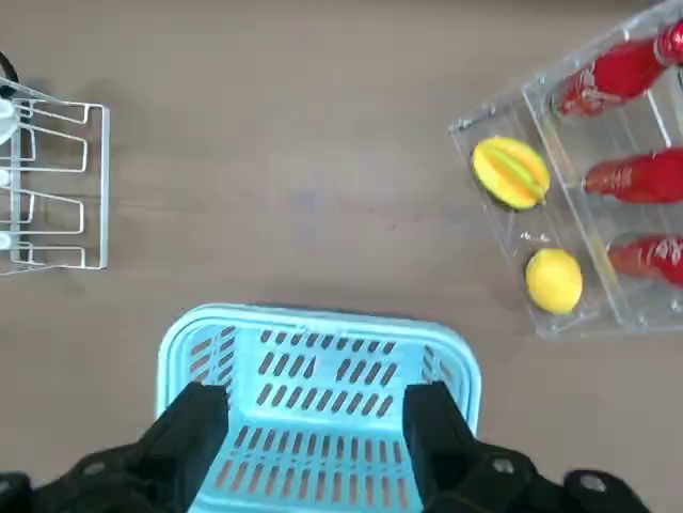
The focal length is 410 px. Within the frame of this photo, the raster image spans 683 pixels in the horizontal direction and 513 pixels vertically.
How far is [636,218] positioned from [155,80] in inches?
26.89

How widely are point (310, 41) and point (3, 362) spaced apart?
647 mm

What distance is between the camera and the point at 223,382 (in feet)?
1.80

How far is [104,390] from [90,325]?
0.10 m

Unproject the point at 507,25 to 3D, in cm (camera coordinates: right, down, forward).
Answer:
(21.4, -31.0, 53.7)

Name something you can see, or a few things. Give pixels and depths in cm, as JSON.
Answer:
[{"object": "cup stand", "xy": [64, 203], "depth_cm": 58.6}, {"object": "basket", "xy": [320, 416], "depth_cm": 59.5}]

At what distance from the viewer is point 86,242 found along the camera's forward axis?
23.23 inches

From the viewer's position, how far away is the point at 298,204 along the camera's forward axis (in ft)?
1.88

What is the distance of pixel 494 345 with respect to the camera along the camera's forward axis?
579mm

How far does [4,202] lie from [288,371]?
473mm

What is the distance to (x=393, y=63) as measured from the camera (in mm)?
548

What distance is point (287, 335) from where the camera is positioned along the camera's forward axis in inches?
23.16

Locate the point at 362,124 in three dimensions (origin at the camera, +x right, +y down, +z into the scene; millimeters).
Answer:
(24, -184, 558)

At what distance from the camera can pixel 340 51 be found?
550 millimetres

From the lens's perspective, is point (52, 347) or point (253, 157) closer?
point (253, 157)

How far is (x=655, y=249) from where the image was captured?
40.6cm

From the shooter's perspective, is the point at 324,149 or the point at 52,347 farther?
the point at 52,347
